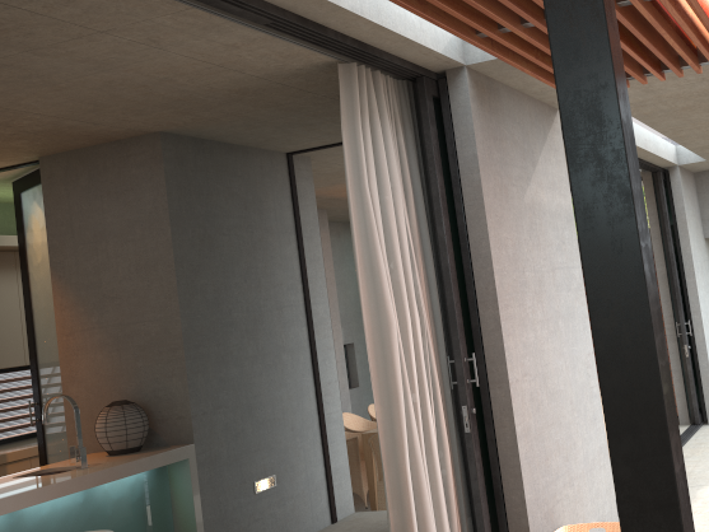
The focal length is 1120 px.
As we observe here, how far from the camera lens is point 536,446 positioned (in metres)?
6.79

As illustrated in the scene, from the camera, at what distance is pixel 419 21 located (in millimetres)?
5930

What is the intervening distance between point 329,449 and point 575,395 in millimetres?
2210

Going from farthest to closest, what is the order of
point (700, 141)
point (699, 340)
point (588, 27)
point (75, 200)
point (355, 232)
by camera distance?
point (699, 340)
point (700, 141)
point (75, 200)
point (355, 232)
point (588, 27)

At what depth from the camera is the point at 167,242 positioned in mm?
7450

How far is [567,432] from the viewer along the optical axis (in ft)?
24.5

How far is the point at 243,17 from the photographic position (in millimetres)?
4832

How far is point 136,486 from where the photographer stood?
705cm

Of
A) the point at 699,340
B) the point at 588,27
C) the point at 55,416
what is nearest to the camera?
the point at 588,27

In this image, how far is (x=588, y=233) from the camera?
7.37 feet

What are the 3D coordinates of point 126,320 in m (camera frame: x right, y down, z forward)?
(-1.51, 0.35, 7.59)

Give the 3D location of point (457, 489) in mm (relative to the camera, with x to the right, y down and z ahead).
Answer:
(596, 1280, 6525)

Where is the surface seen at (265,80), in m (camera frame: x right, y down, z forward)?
(-0.50, -1.05, 6.34)

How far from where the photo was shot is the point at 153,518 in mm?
7164

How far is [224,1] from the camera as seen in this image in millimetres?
4586

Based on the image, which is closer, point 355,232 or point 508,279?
point 355,232

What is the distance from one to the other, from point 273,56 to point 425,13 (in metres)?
1.39

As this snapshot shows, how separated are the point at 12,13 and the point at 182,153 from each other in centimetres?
315

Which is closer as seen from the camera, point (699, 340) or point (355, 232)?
point (355, 232)

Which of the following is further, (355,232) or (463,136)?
(463,136)

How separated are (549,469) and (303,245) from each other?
3023 millimetres

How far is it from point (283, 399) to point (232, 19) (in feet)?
13.5

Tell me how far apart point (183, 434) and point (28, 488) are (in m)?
1.44
